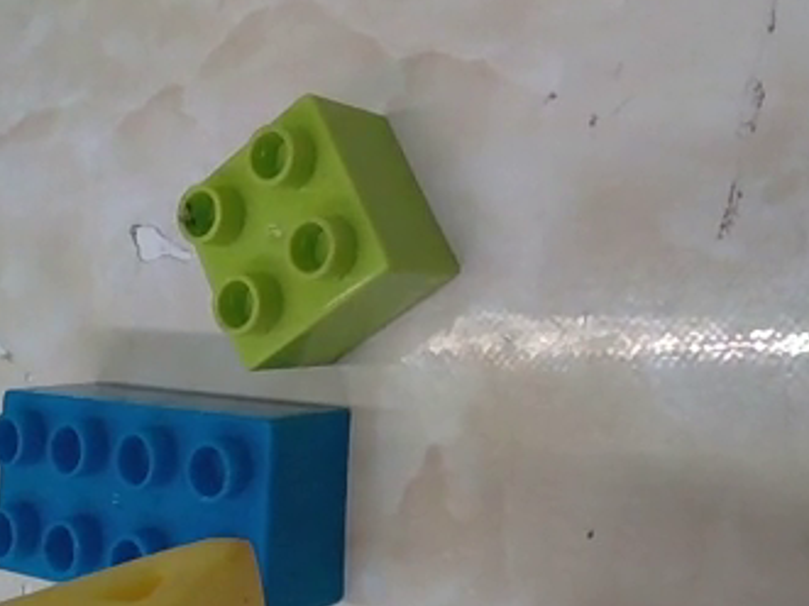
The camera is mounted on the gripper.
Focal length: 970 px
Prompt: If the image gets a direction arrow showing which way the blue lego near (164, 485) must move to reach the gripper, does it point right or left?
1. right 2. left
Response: 1

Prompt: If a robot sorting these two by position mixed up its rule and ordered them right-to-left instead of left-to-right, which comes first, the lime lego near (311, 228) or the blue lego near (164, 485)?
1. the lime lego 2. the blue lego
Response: 1

